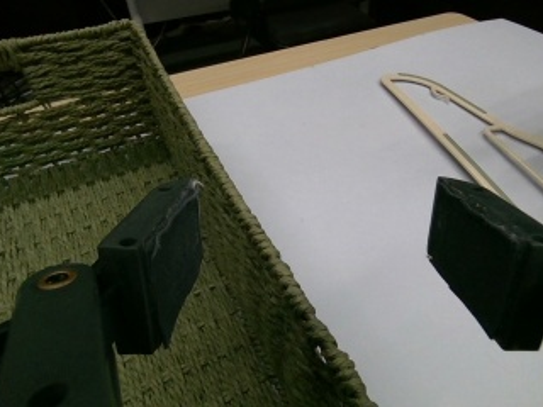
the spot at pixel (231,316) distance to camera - 9.8 inches
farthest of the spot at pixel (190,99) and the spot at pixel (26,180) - The spot at pixel (190,99)
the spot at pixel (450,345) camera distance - 9.3 inches
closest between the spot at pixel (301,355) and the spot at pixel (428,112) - The spot at pixel (301,355)
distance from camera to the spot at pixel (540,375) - 8.7 inches
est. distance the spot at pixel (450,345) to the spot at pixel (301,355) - 5.7 inches
